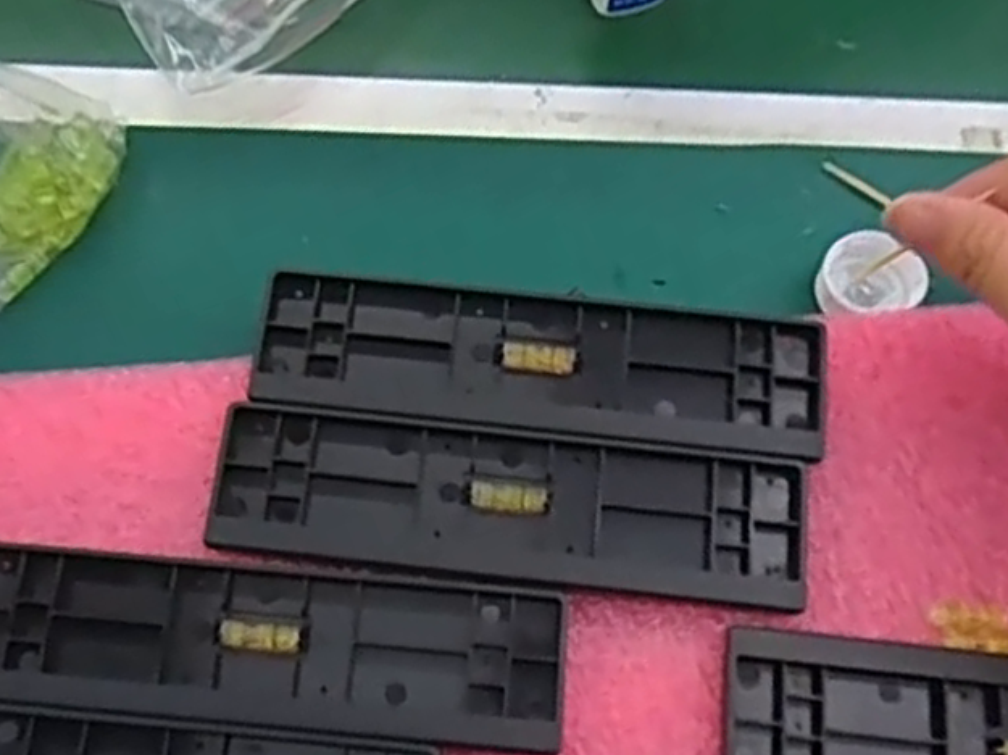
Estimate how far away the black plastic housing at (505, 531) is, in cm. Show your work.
Endpoints: (218, 473), (803, 539)
Real span ≈ 16.1 cm
Apparent span = √((803 - 218)² + (539 - 473)²) = 589 px
Focal length ≈ 1110 px
Depth = focal length × real span / apparent span = 1110 × 16.1 / 589 = 30.3 cm
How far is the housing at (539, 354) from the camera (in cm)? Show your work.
Endpoints: (264, 332), (824, 391)
Real span ≈ 16.1 cm
Apparent span = √((824 - 264)² + (391 - 332)²) = 563 px
Depth = focal length × real span / apparent span = 1110 × 16.1 / 563 = 31.7 cm
